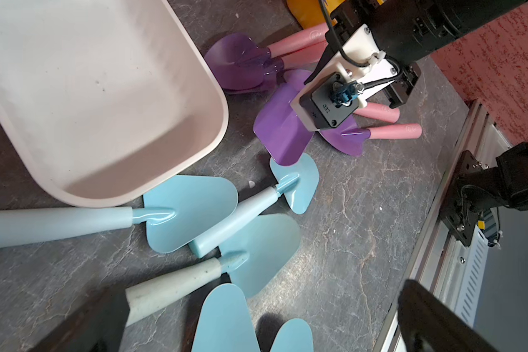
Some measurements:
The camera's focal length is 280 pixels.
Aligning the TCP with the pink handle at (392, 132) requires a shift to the right.
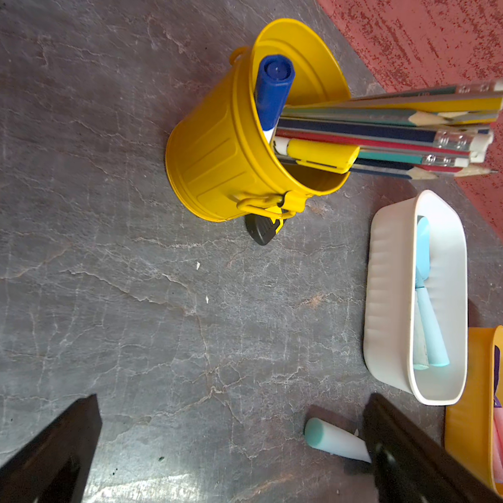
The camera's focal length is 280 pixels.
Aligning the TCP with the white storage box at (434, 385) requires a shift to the right.
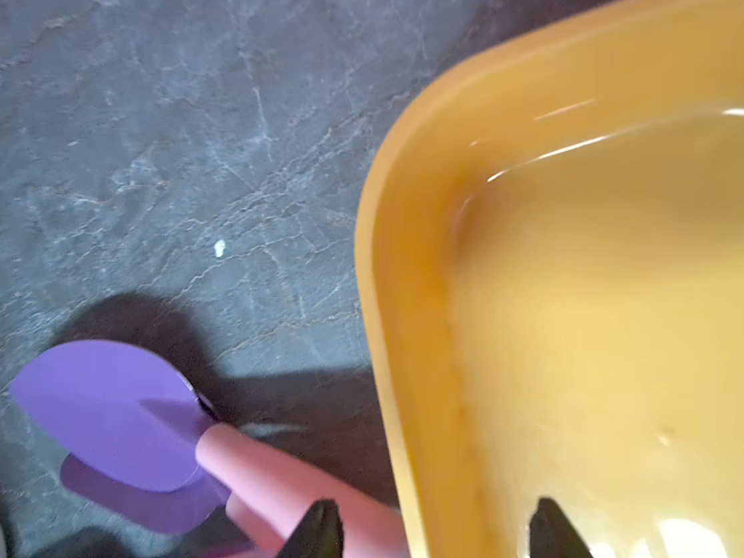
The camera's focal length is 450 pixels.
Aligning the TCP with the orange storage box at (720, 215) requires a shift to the right.
